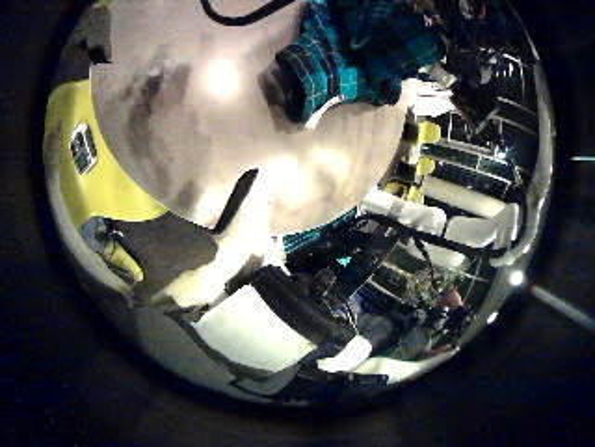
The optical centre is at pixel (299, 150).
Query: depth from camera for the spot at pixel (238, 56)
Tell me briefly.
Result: Around 140 millimeters.
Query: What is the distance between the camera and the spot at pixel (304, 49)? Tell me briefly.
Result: 127 millimeters or so.
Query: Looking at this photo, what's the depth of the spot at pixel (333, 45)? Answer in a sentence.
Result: It's roughly 150 millimeters from the lens.
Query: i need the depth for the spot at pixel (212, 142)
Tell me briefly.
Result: About 146 millimeters.
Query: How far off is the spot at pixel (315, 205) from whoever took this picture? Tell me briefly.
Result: About 268 millimeters from the camera.
